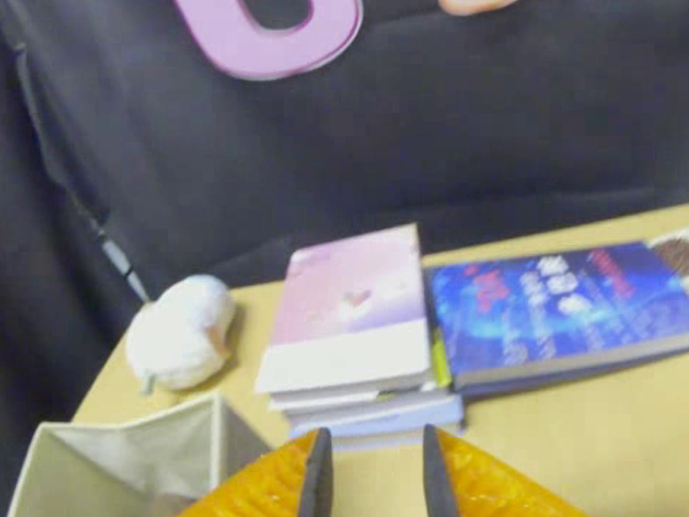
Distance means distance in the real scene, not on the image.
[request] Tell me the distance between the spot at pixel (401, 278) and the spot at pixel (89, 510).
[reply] 16.3 inches
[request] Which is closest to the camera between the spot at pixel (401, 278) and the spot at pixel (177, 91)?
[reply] the spot at pixel (401, 278)
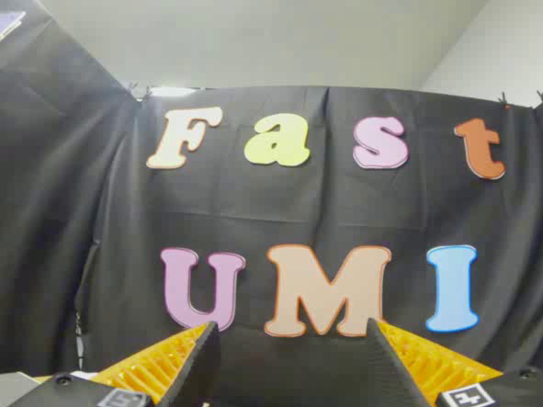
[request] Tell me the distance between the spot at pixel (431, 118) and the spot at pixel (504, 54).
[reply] 39.4 inches
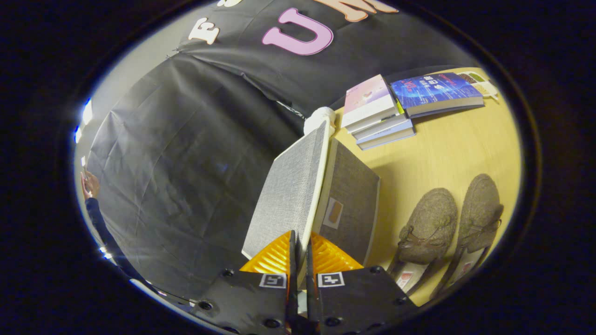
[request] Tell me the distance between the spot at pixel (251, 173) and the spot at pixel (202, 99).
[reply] 23.0 inches
